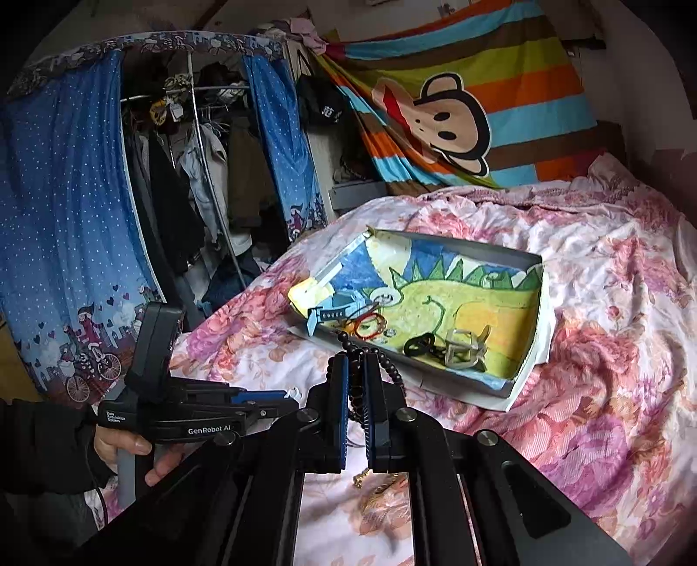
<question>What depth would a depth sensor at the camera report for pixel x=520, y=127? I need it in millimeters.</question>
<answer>1076 millimeters</answer>
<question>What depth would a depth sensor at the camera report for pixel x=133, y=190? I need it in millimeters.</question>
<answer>656 millimeters</answer>
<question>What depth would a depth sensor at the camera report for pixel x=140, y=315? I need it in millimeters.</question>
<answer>730 millimeters</answer>
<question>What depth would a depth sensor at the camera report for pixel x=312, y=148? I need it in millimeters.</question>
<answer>1388 millimeters</answer>
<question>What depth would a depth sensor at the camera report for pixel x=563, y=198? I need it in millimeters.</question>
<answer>885 millimeters</answer>
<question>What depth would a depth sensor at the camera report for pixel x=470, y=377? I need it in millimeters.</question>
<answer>234 millimeters</answer>
